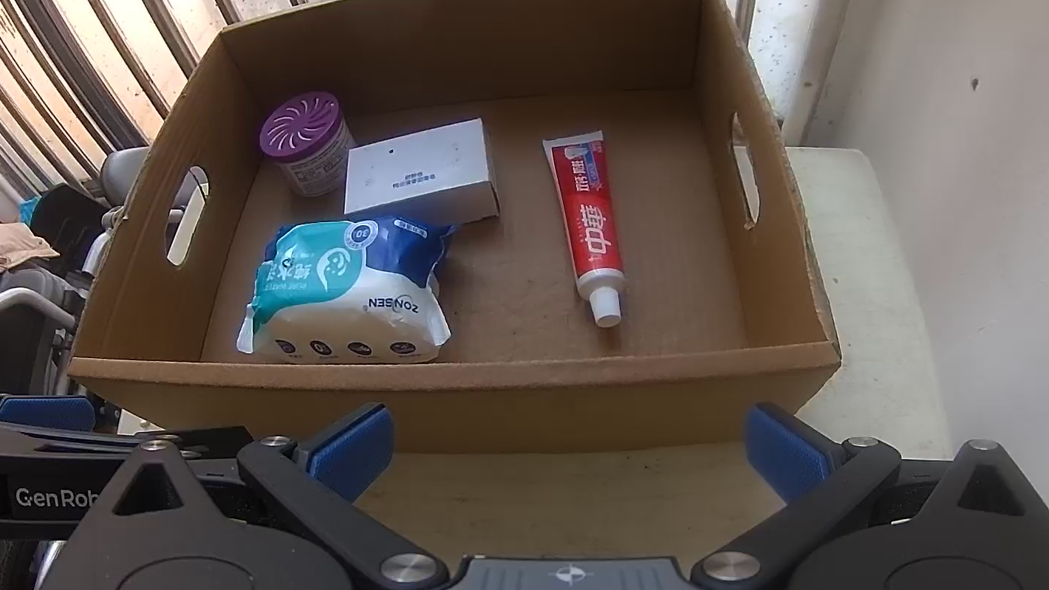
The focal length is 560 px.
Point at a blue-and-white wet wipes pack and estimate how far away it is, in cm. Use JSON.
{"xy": [347, 290], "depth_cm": 27.1}
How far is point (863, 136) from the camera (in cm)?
71.0
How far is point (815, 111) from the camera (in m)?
0.790
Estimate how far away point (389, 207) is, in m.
0.326
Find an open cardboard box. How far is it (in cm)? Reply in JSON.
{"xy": [458, 401], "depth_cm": 20.5}
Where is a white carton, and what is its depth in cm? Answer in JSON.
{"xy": [421, 179], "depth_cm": 33.2}
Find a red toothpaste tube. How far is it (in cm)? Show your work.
Location: (589, 235)
Edges: (567, 235), (615, 227)
Apparent span = √((615 − 567)² + (235 − 227)²) = 49 px
Real span ≈ 2.9 cm
Depth = focal length × real span / apparent span = 560 × 2.9 / 49 = 33.1 cm
